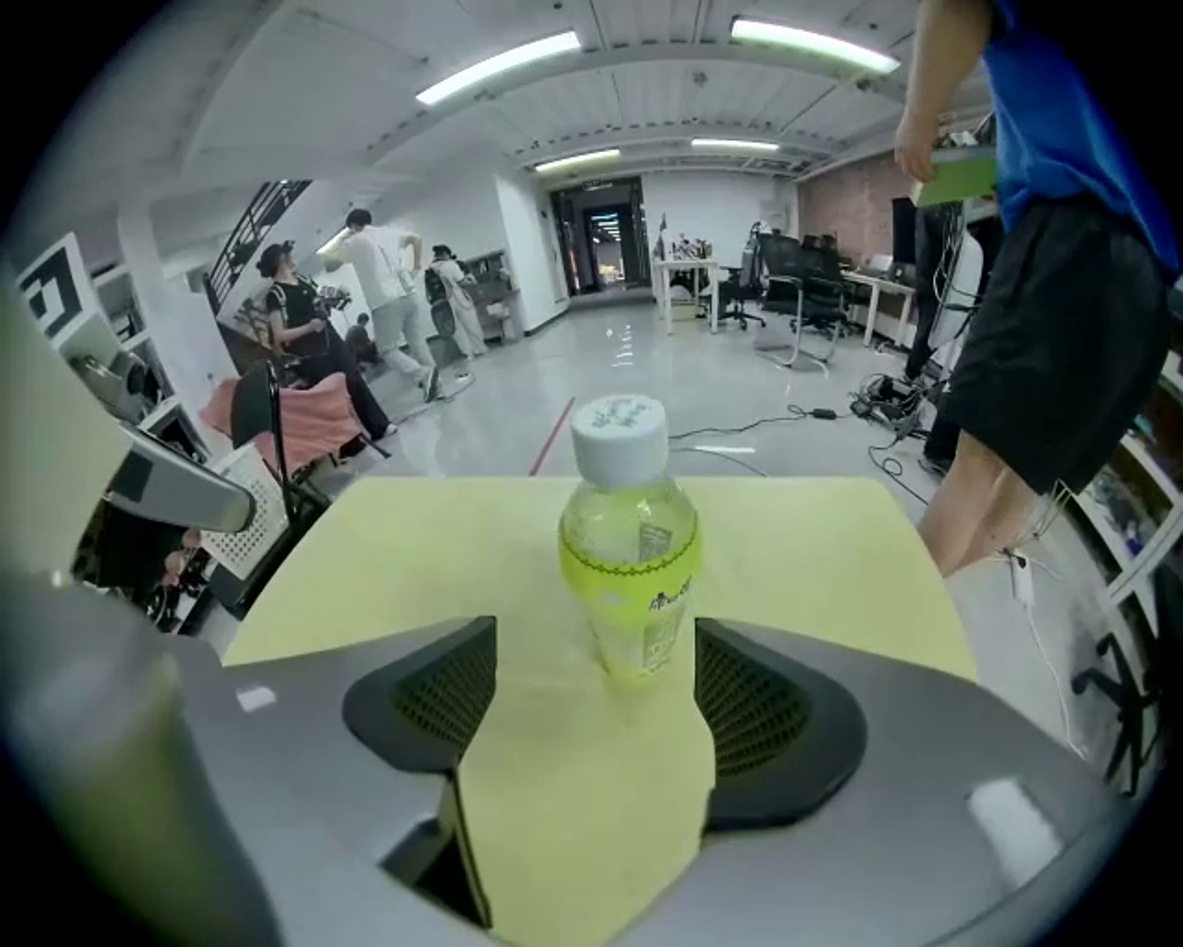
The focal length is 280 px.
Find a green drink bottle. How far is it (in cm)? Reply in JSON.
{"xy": [629, 539], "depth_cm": 9.1}
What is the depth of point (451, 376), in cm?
277.4
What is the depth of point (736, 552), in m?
0.275
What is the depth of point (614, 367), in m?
2.089
